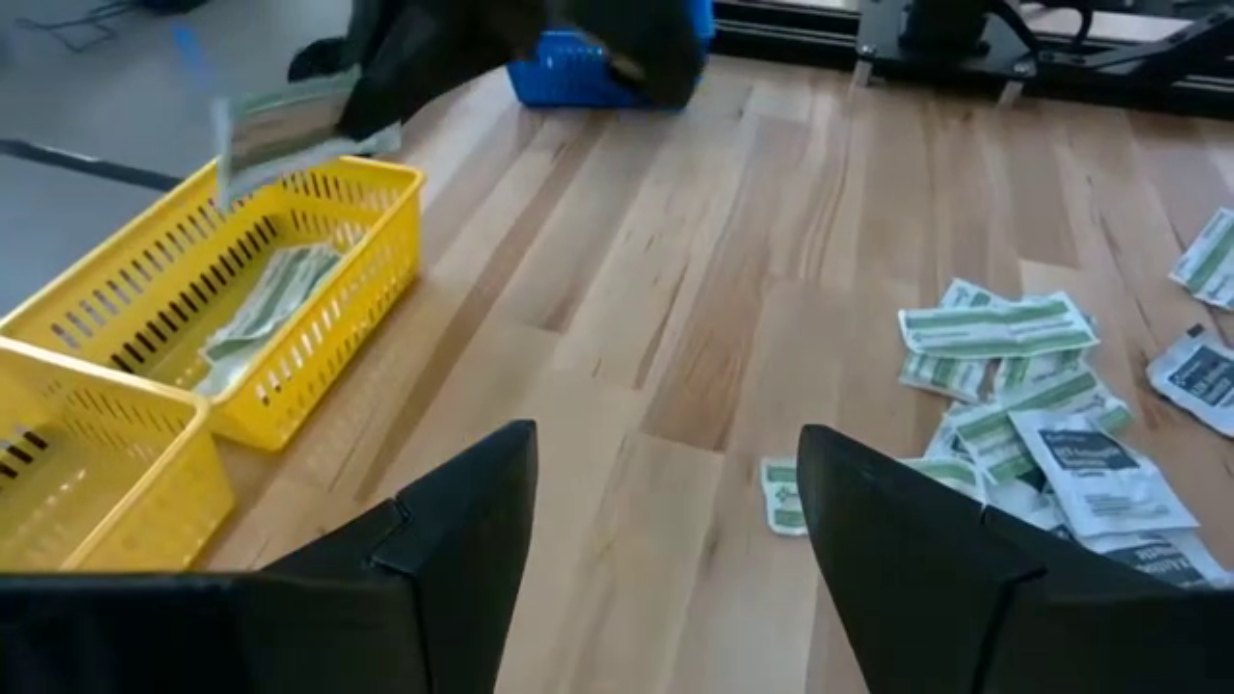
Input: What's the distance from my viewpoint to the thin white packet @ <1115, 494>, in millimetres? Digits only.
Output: 245
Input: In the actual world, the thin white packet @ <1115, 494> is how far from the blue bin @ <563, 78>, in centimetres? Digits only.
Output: 39.9
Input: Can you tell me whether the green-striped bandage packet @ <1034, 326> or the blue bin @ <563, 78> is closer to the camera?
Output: green-striped bandage packet
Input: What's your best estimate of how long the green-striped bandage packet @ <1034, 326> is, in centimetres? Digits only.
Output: 9.0
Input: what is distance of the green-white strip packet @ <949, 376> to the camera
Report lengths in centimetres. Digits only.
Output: 29.2
